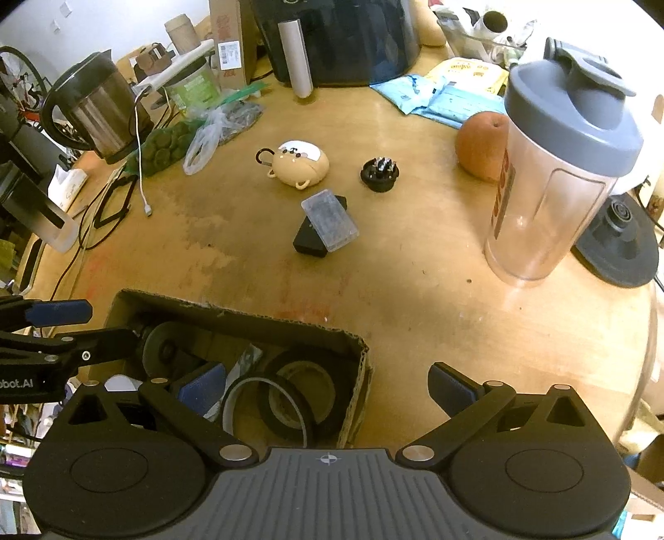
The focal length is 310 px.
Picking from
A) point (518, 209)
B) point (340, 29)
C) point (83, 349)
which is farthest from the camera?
point (340, 29)

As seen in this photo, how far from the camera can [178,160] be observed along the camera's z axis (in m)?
0.46

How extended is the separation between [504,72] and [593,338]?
1.264 feet

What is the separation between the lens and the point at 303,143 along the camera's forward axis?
0.33 meters

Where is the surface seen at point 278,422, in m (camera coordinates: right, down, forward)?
(-0.038, 0.101, 0.220)

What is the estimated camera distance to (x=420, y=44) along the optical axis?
45.5 cm

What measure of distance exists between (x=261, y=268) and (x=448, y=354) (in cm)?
19.9

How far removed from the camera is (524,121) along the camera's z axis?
0.398 ft

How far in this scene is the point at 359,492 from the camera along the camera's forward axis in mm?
46

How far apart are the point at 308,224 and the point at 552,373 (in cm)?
26.8

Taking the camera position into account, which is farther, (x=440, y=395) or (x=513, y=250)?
(x=513, y=250)

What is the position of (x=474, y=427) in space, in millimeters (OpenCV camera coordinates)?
(36, 34, 65)

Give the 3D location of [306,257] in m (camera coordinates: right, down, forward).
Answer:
(-0.022, -0.032, 0.309)

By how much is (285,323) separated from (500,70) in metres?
0.46

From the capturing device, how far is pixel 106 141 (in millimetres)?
517

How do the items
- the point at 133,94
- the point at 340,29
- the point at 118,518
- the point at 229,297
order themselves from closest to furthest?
1. the point at 118,518
2. the point at 229,297
3. the point at 340,29
4. the point at 133,94

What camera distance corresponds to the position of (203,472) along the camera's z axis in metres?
0.05

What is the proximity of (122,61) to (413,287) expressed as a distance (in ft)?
5.09

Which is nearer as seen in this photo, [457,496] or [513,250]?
[457,496]

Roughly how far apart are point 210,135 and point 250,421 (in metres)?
0.43

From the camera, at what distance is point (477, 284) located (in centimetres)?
25.7

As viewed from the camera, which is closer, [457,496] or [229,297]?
[457,496]

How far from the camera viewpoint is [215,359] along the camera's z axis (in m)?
0.27
